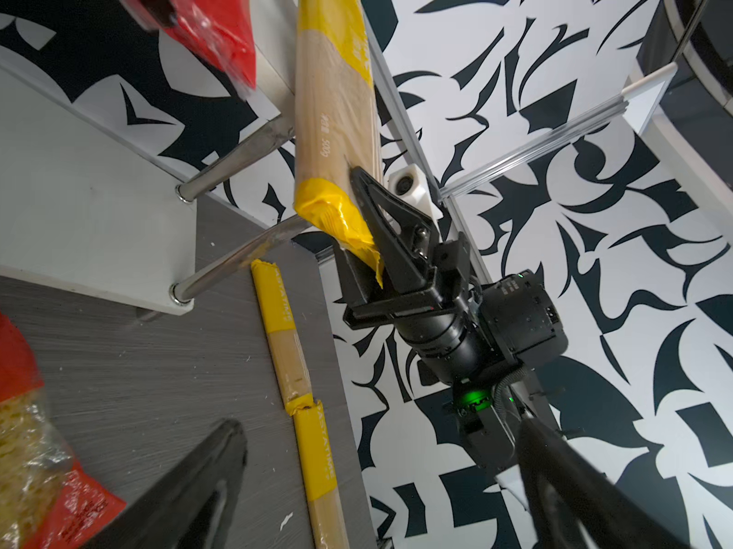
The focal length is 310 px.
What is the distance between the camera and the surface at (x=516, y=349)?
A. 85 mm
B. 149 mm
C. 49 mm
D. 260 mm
D.

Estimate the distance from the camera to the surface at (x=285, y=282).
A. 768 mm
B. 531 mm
A.

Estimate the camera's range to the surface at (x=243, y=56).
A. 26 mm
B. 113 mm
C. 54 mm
B.

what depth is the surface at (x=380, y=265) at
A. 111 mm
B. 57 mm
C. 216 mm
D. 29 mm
C.

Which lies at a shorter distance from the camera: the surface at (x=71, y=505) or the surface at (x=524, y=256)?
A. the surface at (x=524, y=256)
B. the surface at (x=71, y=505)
B.

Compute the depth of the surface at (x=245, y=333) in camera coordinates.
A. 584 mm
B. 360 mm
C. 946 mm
A.

